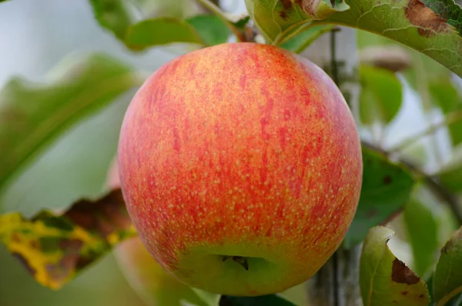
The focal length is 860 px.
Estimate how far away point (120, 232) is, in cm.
35.4
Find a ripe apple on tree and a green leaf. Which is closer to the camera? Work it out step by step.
Ripe apple on tree: at (240, 167), depth ~ 24.9 cm
Green leaf: at (379, 194), depth ~ 32.1 cm
Depths: 24.9 < 32.1
Closer to the camera: ripe apple on tree
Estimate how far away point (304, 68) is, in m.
0.268
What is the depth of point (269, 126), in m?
0.252
